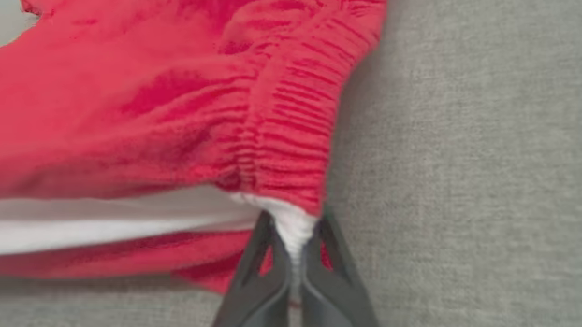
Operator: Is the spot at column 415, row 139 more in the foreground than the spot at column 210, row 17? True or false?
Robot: true
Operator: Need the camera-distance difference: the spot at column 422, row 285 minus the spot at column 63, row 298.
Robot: -0.042 m
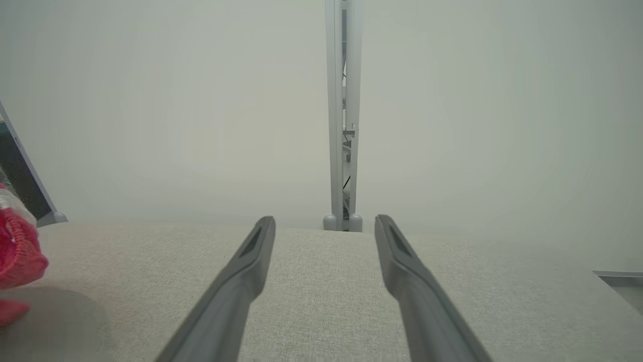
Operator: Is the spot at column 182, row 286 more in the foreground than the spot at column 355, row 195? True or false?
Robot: true
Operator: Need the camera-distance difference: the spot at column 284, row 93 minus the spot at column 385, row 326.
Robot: 0.346 m
